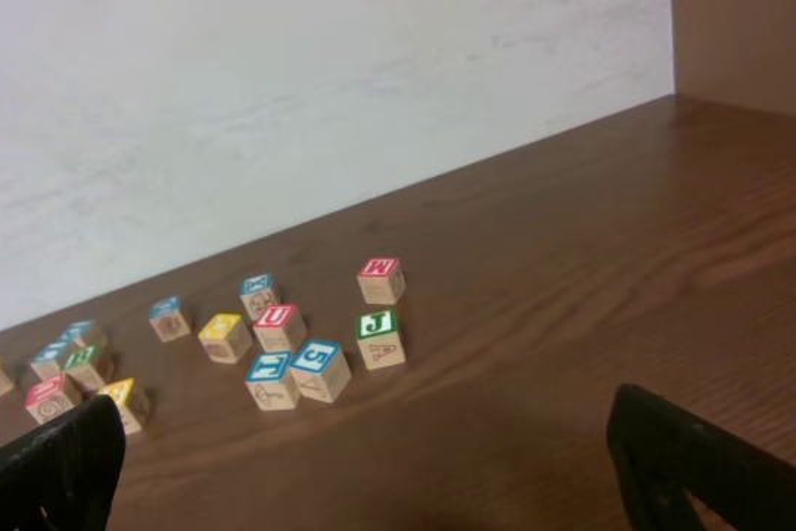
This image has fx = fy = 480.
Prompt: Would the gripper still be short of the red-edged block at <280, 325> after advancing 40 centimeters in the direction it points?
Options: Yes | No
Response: No

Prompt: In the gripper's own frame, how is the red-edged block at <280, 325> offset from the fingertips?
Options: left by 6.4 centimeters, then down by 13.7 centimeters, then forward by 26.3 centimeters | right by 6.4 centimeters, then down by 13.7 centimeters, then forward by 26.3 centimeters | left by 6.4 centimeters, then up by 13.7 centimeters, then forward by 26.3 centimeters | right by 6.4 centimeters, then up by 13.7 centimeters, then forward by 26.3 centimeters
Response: left by 6.4 centimeters, then down by 13.7 centimeters, then forward by 26.3 centimeters

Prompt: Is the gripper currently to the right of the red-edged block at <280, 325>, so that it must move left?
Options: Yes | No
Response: Yes

